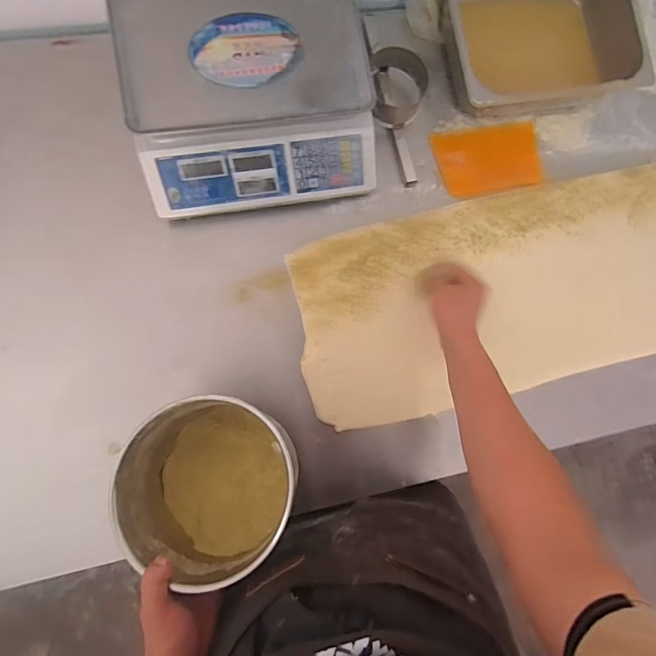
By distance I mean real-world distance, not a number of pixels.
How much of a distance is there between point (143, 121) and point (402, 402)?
545 mm

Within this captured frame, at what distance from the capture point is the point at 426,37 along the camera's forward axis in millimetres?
717

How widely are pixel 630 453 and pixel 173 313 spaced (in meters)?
1.671

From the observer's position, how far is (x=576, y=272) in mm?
740

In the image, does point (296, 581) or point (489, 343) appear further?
point (489, 343)

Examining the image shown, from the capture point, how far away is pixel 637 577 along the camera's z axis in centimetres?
146.2

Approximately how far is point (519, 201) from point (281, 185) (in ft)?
1.335

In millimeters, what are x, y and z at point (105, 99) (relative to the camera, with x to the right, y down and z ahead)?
(-329, -344, 654)

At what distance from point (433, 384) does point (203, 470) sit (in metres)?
0.359

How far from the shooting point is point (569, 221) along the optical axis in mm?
715

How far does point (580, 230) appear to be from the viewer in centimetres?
72.0

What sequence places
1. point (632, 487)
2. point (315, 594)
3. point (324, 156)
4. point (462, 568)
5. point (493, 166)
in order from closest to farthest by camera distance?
1. point (315, 594)
2. point (462, 568)
3. point (324, 156)
4. point (493, 166)
5. point (632, 487)

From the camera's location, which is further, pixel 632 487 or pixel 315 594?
pixel 632 487

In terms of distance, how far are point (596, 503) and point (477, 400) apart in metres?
1.399

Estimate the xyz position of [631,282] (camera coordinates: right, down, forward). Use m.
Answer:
(0.571, -0.087, 0.756)

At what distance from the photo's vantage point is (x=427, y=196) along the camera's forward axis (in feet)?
2.334

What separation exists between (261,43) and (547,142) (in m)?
0.511

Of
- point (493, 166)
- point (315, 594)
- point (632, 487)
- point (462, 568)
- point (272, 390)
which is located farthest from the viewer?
point (632, 487)

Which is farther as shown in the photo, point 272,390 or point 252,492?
point 272,390

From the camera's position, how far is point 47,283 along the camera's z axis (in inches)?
27.75

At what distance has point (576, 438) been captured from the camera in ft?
2.323

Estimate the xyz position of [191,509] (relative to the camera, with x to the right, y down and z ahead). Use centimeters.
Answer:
(-17.2, 23.2, 58.3)

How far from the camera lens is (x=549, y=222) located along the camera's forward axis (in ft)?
2.331
